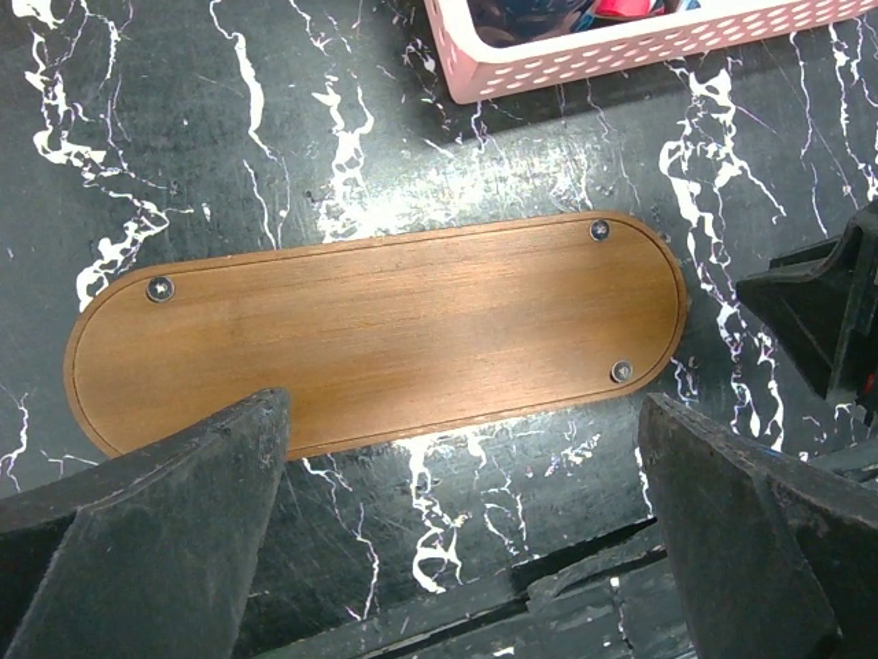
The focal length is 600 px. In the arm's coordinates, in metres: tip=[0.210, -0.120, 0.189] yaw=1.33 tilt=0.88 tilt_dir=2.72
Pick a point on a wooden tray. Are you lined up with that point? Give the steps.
Wooden tray: pixel (423, 332)
Going straight down, the gripper lands at: (401, 365)
Error right in the image ≈ 0.010 m
Error up in the image ≈ 0.016 m
Image right, in the arm's axes = (cos(yaw), sin(yaw)) = (cos(1.33), sin(1.33)) = (0.238, 0.971)
Image up, in the arm's axes = (-sin(yaw), cos(yaw)) = (-0.971, 0.238)
Move = error right × image right + error up × image up = 0.010 × (0.238, 0.971) + 0.016 × (-0.971, 0.238) = (-0.013, 0.014) m
Goal = tip + move = (0.210, -0.120) + (-0.013, 0.014) = (0.197, -0.106) m
Distance to move = √((-0.013)² + 0.014²) = 0.019 m
Lined up (within 0.02 m)? 0.019 < 0.02, so yes
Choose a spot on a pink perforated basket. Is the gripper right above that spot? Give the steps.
Pink perforated basket: pixel (491, 72)
Going straight down, the gripper lands at: (401, 365)
Error right in the image ≈ 0.036 m
Error up in the image ≈ 0.131 m
Image right, in the arm's axes = (cos(yaw), sin(yaw)) = (cos(1.33), sin(1.33)) = (0.238, 0.971)
Image up, in the arm's axes = (-sin(yaw), cos(yaw)) = (-0.971, 0.238)
Move = error right × image right + error up × image up = 0.036 × (0.238, 0.971) + 0.131 × (-0.971, 0.238) = (-0.119, 0.066) m
Goal = tip + move = (0.210, -0.120) + (-0.119, 0.066) = (0.091, -0.054) m
Distance to move = √((-0.119)² + 0.066²) = 0.136 m
Lined up (within 0.02 m)? 0.136 ≥ 0.02, so no
